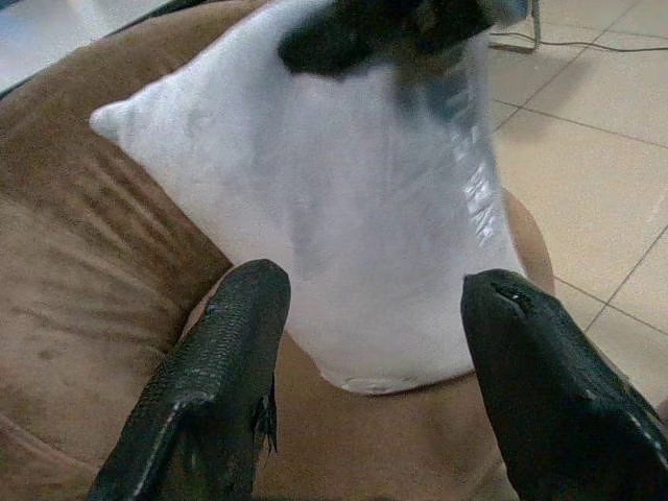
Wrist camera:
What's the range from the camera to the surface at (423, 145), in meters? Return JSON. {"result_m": 0.283}
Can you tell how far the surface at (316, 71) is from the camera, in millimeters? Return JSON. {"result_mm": 251}
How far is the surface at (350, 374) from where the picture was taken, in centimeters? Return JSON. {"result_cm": 45.8}
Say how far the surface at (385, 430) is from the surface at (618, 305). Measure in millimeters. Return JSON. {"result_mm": 757}
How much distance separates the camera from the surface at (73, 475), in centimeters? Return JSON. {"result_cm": 47.5}
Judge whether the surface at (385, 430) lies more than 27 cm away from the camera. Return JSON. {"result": true}
